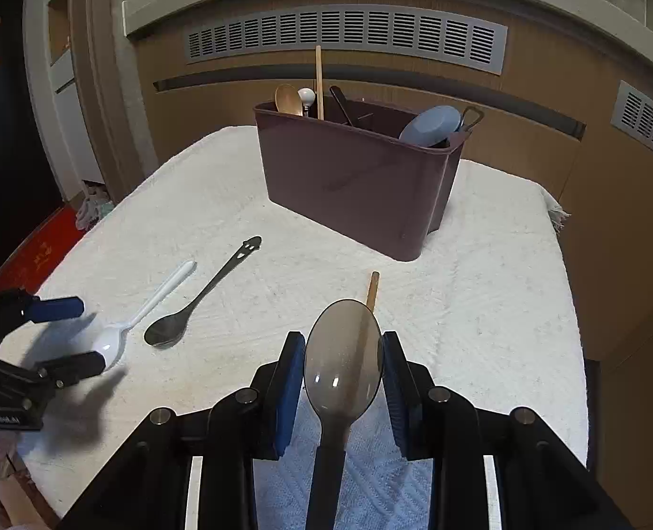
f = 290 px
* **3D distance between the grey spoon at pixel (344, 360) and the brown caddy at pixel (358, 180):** 15.4 centimetres.
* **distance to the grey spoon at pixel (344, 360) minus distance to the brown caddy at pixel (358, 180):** -11.2 centimetres.
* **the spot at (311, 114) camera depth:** 28.3 centimetres.
